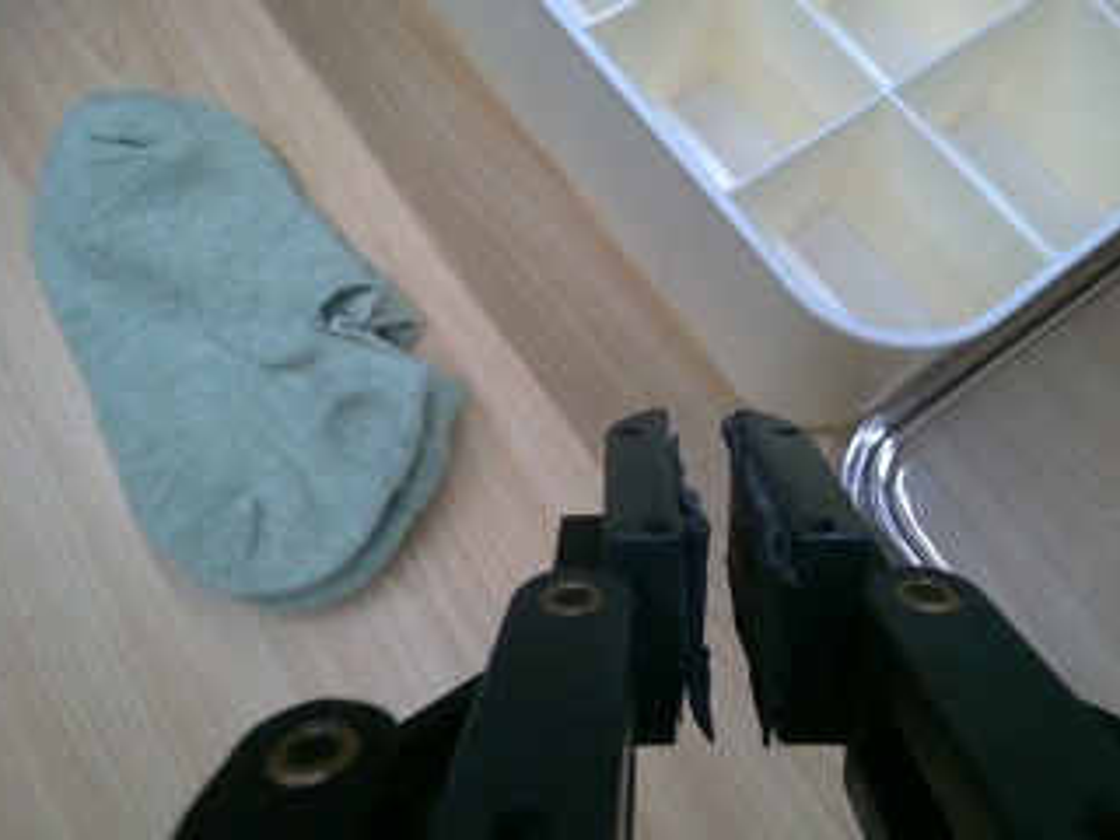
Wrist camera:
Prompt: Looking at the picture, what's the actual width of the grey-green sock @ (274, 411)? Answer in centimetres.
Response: Around 8.2cm

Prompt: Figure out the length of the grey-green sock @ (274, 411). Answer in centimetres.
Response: Around 14.1cm

